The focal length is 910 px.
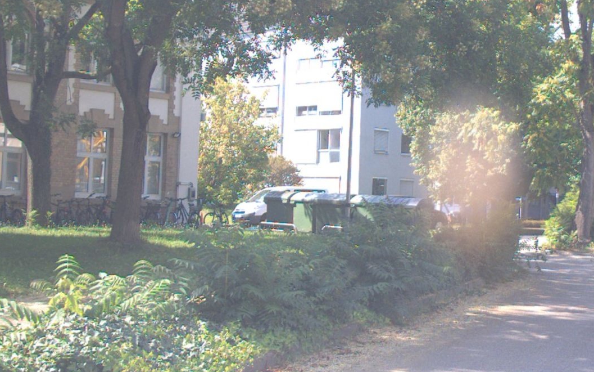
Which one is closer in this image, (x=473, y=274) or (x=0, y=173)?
(x=473, y=274)

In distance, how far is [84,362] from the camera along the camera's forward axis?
547 cm

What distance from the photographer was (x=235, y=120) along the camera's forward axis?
50.9 meters

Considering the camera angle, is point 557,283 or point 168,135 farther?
point 168,135

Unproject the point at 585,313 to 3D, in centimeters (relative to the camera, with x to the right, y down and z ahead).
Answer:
(406, 171, 1256)

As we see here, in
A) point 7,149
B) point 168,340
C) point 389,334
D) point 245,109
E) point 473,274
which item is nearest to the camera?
point 168,340

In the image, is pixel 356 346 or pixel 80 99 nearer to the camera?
pixel 356 346

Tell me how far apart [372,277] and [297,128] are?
5269 centimetres

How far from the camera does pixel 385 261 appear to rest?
10.3m

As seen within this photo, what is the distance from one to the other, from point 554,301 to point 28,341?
10.1 meters

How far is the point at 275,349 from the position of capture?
7616 millimetres

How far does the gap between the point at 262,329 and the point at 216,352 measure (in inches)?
41.7

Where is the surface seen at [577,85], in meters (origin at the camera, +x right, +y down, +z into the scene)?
(8.73, -2.98, 27.59)

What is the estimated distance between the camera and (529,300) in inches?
543

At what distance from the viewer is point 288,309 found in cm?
830

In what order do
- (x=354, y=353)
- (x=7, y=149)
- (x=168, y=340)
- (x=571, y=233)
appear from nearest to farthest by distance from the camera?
1. (x=168, y=340)
2. (x=354, y=353)
3. (x=571, y=233)
4. (x=7, y=149)

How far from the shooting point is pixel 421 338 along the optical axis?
31.2 ft

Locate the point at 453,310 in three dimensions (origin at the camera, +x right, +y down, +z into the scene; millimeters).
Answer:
(2071, 1567, 11891)

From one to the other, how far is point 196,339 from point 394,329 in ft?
11.5

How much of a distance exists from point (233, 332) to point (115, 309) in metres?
0.95

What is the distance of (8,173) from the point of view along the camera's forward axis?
29739 mm

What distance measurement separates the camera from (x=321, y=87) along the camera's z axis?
61.4 m

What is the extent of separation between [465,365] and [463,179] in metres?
36.1
